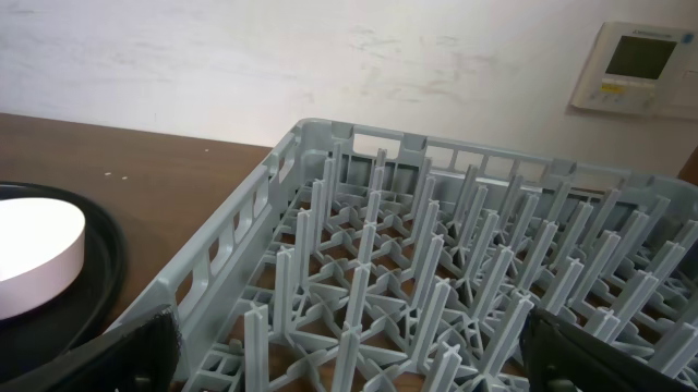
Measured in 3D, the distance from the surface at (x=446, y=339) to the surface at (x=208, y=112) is 0.52 meters.
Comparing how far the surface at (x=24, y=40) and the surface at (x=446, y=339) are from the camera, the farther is the surface at (x=24, y=40).
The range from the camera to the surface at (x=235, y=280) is 0.28 meters.
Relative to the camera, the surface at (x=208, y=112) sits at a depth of 0.60 meters.
